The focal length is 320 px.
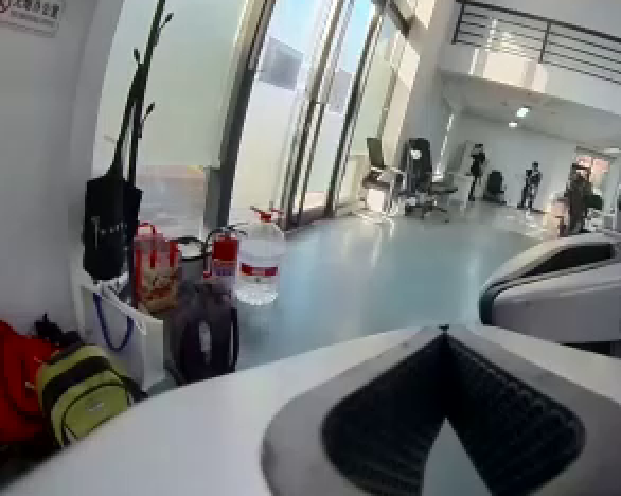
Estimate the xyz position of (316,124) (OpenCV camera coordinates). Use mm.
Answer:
(12, -1061, 2716)

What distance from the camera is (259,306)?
198.6cm

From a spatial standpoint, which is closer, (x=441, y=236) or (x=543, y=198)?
(x=441, y=236)

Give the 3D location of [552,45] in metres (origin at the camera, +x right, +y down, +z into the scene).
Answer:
(3.629, -3.189, 3.360)

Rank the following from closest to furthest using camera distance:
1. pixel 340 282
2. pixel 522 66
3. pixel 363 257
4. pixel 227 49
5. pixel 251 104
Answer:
1. pixel 227 49
2. pixel 251 104
3. pixel 340 282
4. pixel 363 257
5. pixel 522 66

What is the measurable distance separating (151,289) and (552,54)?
5735 mm

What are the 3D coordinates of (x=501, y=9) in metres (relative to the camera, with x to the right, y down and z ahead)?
(2.816, -3.865, 3.575)

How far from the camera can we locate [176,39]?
1.480 m

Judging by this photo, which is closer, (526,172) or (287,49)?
(287,49)

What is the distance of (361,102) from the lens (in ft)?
10.892

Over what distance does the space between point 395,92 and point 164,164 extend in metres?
3.192

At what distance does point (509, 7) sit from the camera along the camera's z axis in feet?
11.500

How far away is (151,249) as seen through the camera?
162.2 centimetres

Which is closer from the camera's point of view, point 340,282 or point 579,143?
point 340,282

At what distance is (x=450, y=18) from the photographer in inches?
157.18

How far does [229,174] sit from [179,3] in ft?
3.415

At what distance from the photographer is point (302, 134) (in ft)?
8.639

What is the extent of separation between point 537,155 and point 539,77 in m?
2.210

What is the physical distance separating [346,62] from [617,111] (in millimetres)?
4428

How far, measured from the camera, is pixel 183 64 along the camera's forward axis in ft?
5.200

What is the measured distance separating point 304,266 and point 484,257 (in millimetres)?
2062

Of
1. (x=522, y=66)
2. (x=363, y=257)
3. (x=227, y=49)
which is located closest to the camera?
(x=227, y=49)

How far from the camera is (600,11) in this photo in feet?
8.877
